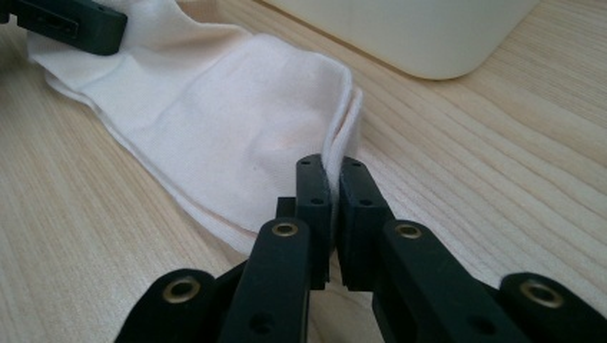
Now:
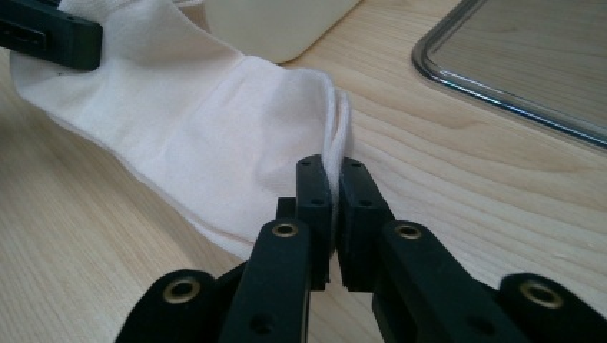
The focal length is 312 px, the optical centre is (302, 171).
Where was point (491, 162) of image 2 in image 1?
out of view
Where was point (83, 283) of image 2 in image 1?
out of view
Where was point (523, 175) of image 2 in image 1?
out of view
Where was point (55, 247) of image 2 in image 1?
out of view
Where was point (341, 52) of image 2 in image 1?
[534, 73]
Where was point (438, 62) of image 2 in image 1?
out of view
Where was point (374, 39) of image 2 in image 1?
[585, 57]
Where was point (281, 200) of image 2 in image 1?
on the gripper
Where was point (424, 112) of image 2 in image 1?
out of view
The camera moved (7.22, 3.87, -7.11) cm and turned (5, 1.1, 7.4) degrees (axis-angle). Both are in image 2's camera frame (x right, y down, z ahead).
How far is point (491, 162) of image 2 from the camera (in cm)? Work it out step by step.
Same point in image 1: out of view, so can't triangulate
Estimated depth ≈ 15.4 cm
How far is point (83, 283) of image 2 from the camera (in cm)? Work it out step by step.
Same point in image 1: out of view, so can't triangulate
Estimated depth ≈ 14.4 cm
